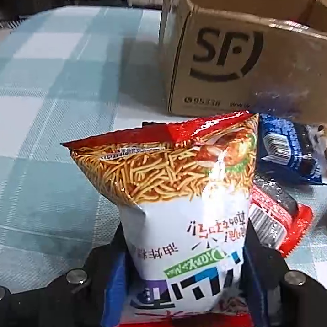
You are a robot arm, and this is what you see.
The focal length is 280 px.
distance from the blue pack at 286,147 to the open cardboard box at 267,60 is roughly 0.08 meters
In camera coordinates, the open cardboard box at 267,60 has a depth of 0.23 meters.
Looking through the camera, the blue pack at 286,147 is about 0.25 meters away.
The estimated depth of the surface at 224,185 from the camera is 0.09 meters.
